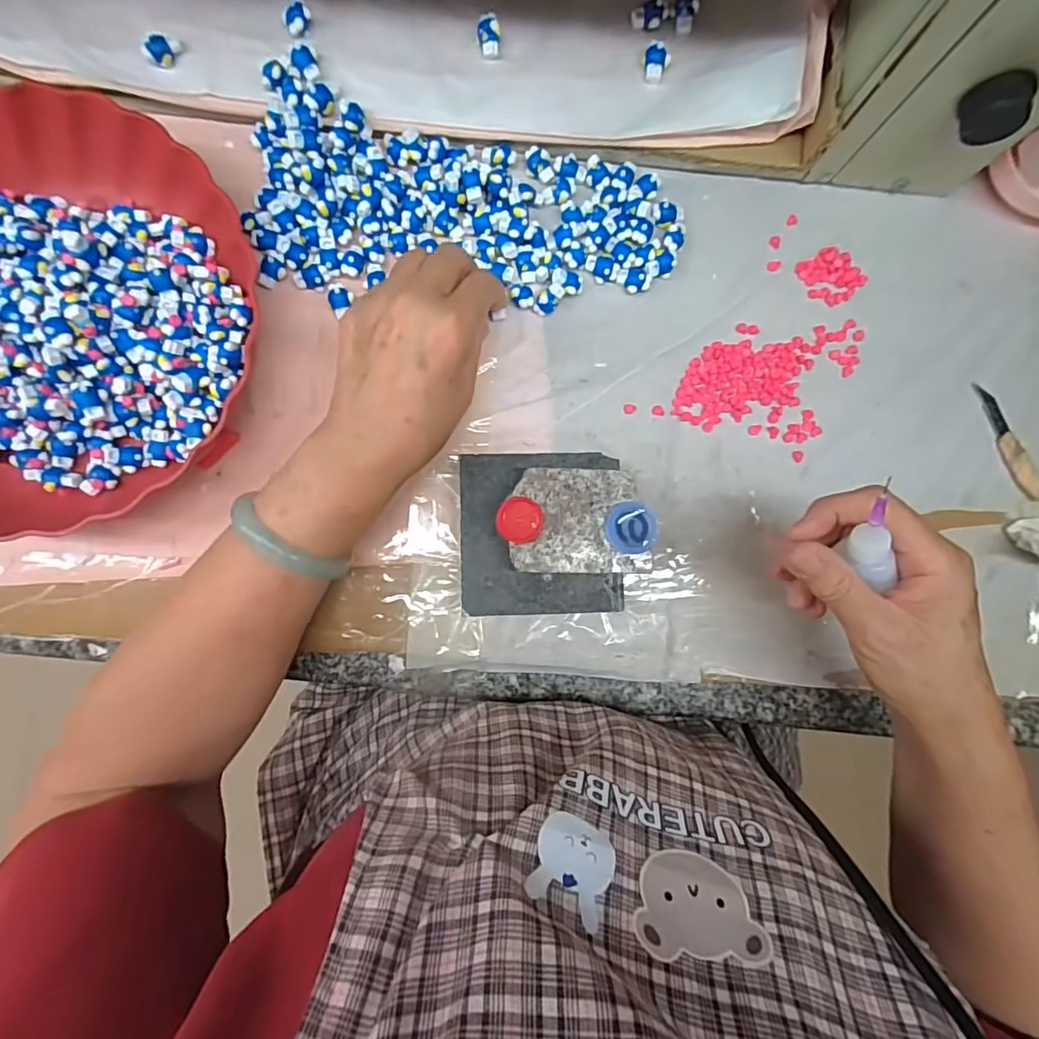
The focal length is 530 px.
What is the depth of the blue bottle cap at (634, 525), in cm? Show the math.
Edge pixels: (630, 500), (630, 556)
True size ≈ 3.2 cm
Apparent size = 556 - 500 = 56 px
Distance from the camera = focal length · true size / apparent size = 530 · 3.2 / 56 = 30.3 cm
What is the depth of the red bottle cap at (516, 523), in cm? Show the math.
Edge pixels: (494, 520), (544, 520)
True size ≈ 2.8 cm
Apparent size = 544 - 494 = 50 px
Distance from the camera = focal length · true size / apparent size = 530 · 2.8 / 50 = 29.7 cm
